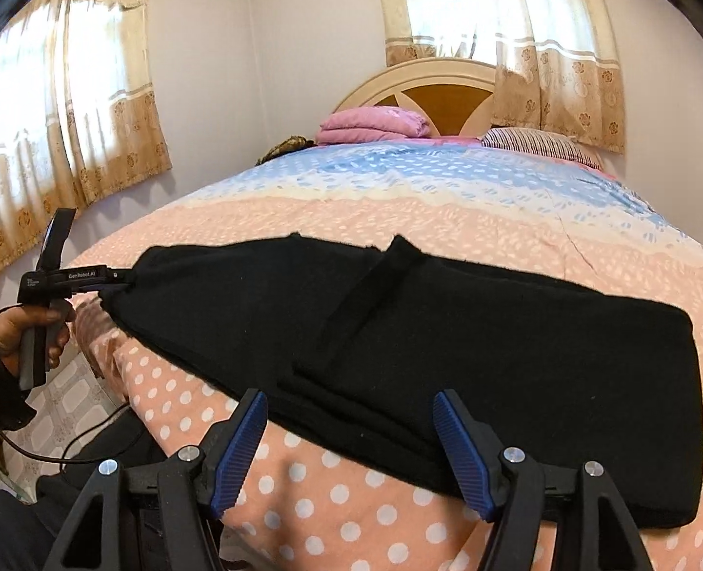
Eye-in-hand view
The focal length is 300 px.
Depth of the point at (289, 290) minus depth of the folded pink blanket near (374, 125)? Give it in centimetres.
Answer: -121.4 centimetres
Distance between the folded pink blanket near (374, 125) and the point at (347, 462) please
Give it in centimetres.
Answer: 161.1 centimetres
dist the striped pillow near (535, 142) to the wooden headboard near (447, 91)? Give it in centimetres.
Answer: 64.4 centimetres
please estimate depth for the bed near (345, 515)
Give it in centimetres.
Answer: 9.5 centimetres
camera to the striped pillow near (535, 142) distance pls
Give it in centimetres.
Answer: 116.9 centimetres
